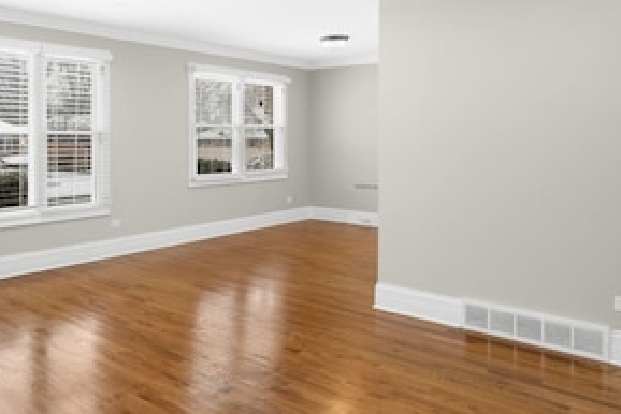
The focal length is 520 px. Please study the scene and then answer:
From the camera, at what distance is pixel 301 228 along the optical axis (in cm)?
815

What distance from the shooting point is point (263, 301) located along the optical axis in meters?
4.63

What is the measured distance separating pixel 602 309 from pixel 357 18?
11.0 feet

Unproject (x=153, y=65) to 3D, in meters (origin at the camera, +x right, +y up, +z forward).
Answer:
(-1.95, 1.76, 6.04)

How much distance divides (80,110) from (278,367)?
3676mm

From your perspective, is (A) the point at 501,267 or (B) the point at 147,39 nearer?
(A) the point at 501,267

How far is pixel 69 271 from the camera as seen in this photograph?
512cm

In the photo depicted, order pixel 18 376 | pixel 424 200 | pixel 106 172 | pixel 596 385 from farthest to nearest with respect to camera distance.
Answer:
1. pixel 106 172
2. pixel 424 200
3. pixel 596 385
4. pixel 18 376

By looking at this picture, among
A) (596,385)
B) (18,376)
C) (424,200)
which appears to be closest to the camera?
(18,376)

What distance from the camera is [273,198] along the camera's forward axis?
8341 millimetres

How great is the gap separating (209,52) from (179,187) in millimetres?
1892

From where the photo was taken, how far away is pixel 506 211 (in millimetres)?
4048

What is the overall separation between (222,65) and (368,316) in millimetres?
4200

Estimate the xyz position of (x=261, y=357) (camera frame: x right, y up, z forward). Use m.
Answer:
(-0.36, -0.91, 3.49)

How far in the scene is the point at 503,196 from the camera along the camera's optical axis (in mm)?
4038

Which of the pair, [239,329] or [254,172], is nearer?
[239,329]

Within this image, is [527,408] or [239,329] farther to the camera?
[239,329]

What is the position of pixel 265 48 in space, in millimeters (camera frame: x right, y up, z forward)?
(-672, 2286, 7212)

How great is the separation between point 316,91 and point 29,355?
6.63 metres

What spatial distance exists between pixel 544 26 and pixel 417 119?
3.37 feet

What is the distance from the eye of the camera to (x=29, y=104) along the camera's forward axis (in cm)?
480

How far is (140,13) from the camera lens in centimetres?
486

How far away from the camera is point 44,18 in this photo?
4.68 m
